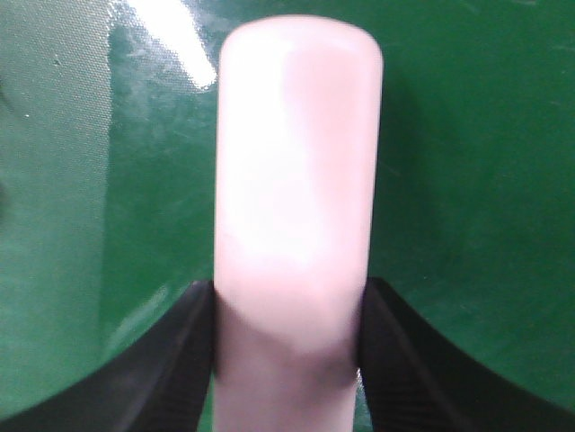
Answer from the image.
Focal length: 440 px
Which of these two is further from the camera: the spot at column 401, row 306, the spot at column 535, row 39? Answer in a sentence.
The spot at column 535, row 39 lies farther out.
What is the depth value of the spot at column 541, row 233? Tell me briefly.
Approximately 0.210m.
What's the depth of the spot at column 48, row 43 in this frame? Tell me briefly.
About 0.201m.
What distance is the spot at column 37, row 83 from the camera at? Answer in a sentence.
I'd say 0.206m.
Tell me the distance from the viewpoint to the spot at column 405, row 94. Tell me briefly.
Looks like 0.196m.
